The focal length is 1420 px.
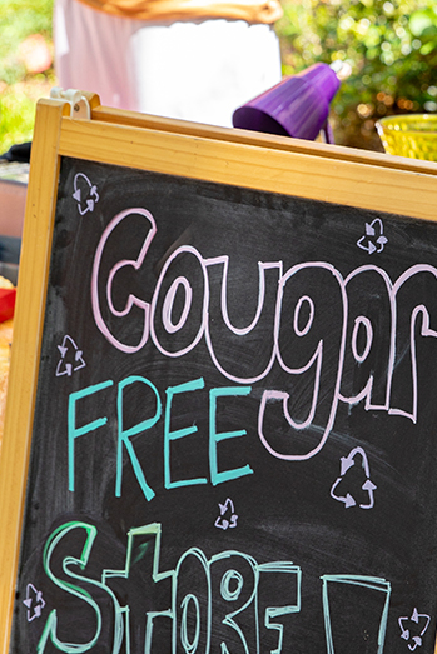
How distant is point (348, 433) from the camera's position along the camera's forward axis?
151cm

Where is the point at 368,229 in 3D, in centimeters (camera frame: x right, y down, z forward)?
(16, -10, 148)

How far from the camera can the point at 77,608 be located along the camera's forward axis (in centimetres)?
173

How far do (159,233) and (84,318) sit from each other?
0.50ft

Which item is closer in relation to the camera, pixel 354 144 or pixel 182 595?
pixel 182 595

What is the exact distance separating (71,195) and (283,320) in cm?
34

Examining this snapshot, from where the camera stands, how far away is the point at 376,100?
479cm

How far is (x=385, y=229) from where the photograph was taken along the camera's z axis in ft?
4.81

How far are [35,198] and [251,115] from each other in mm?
367

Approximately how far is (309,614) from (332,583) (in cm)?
5

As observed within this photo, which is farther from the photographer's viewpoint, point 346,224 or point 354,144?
point 354,144

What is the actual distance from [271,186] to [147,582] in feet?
1.59

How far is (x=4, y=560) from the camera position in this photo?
1771mm

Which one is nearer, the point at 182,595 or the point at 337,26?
the point at 182,595

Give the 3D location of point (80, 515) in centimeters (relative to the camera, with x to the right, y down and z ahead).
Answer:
(-16, 22, 172)

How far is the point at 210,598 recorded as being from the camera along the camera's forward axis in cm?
162

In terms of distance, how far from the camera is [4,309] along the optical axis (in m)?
2.15

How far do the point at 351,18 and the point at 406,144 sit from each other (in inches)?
111

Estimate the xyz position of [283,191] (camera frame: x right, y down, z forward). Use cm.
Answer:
(7, -15, 153)

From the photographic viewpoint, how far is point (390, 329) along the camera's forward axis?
147 centimetres

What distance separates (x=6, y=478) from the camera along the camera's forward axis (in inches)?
69.7
